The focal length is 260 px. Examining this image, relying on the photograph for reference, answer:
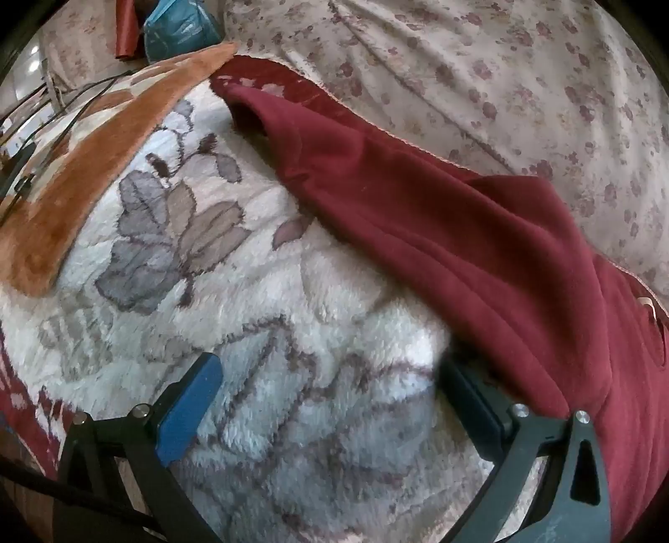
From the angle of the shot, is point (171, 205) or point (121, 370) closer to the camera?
point (121, 370)

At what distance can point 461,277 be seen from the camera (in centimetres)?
10.7

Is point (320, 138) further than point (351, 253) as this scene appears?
Yes

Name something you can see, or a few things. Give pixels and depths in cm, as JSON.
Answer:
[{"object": "fleece blanket", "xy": [259, 293], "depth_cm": 13.4}]

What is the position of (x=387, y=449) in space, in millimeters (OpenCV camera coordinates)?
(19, 58, 72)

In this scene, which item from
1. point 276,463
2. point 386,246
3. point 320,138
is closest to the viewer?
point 276,463

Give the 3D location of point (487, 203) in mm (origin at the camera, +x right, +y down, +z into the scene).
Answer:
(87, -43, 119)

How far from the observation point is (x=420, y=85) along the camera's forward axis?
231mm

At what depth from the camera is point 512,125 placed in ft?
0.662

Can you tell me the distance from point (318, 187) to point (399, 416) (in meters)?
0.167

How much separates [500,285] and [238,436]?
0.129 meters

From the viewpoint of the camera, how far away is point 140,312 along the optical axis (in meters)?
0.128

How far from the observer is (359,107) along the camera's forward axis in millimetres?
278

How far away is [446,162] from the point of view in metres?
0.259

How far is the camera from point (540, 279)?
8.9 cm

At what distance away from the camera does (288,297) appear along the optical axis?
132 mm

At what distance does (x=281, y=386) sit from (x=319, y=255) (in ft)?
0.271

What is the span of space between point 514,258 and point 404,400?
8.3cm
